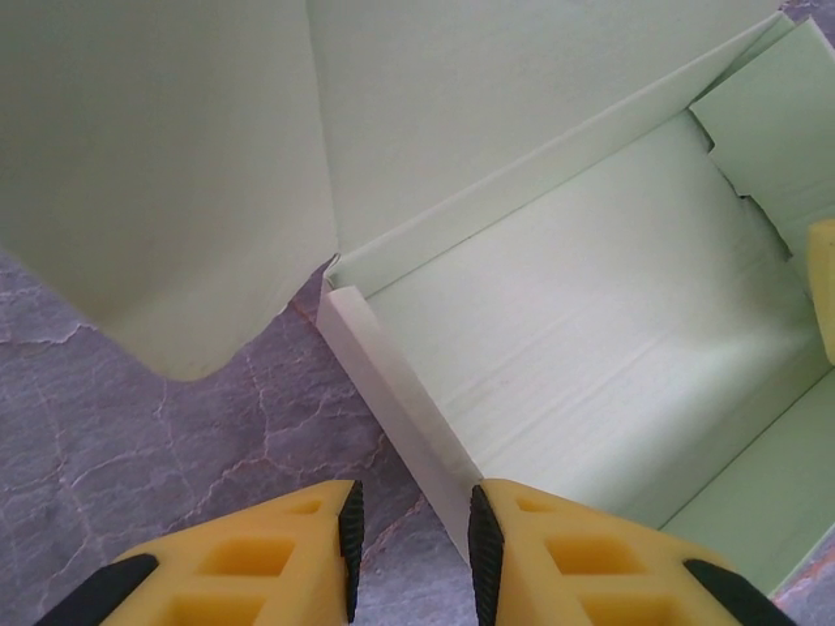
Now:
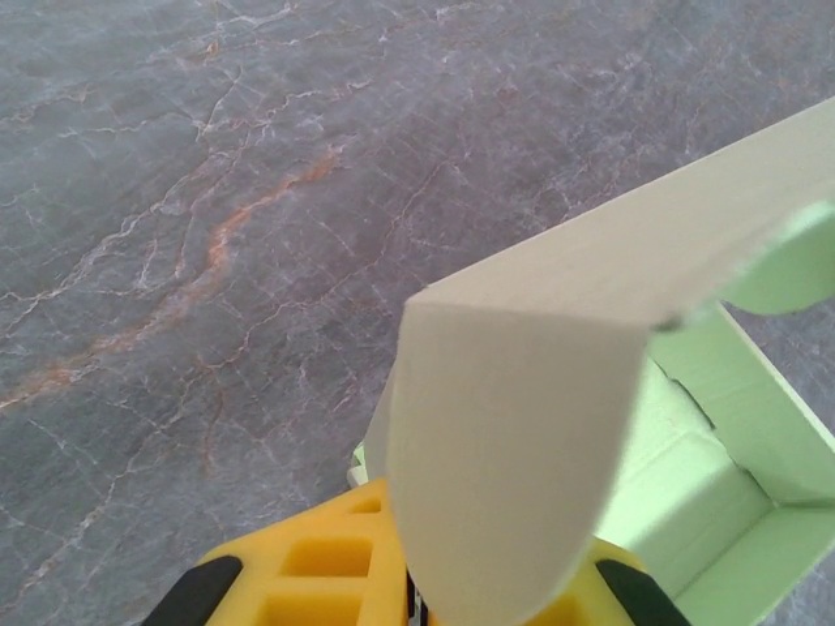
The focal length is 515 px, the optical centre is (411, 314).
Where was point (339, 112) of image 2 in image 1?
out of view
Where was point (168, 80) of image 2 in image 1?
out of view
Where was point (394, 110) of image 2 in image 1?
out of view
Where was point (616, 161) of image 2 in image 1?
out of view
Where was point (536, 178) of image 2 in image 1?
out of view
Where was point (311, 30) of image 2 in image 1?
out of view
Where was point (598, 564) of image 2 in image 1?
on the gripper
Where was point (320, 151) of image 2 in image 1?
out of view
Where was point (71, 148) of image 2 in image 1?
out of view
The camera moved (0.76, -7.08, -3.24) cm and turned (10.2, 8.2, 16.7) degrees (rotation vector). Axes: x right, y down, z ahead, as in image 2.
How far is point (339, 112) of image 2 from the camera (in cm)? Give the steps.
Same point in image 1: out of view, so can't triangulate
Depth by eye ≈ 26.3 cm
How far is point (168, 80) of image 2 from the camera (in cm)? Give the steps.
Same point in image 1: out of view, so can't triangulate
Depth by eye ≈ 24.2 cm
